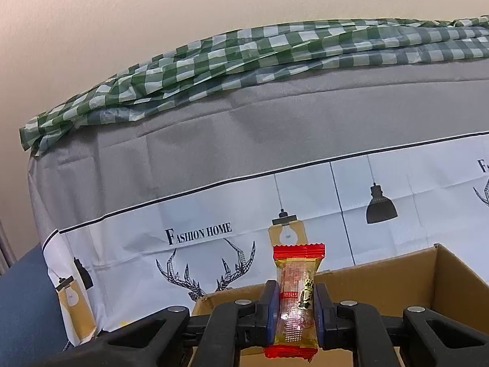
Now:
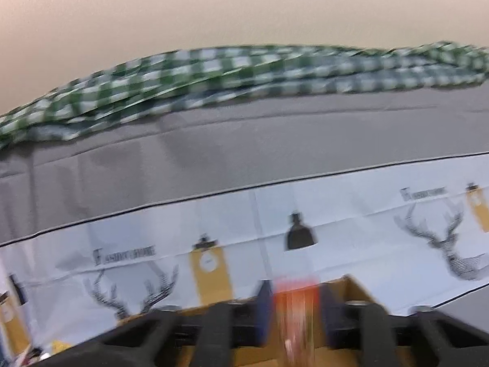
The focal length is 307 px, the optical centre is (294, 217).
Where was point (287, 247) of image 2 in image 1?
[367, 220]
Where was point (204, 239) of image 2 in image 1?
[283, 213]
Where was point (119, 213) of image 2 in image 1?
[193, 191]
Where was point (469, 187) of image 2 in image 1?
out of view
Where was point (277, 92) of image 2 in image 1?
[349, 64]
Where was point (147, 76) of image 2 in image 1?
[212, 54]
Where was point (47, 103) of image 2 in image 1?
[108, 87]
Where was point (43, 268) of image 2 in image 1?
[111, 251]
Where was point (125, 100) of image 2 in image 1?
[193, 78]
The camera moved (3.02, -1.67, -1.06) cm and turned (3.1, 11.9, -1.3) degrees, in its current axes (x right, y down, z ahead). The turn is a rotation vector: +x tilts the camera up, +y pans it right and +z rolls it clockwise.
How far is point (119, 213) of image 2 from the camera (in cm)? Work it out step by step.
In image 1: (193, 191)
Lens distortion: too large to triangulate
Estimated depth ~ 47.3 cm
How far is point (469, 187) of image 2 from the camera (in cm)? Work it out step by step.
In image 1: out of view, so can't triangulate
Estimated depth ~ 64.5 cm
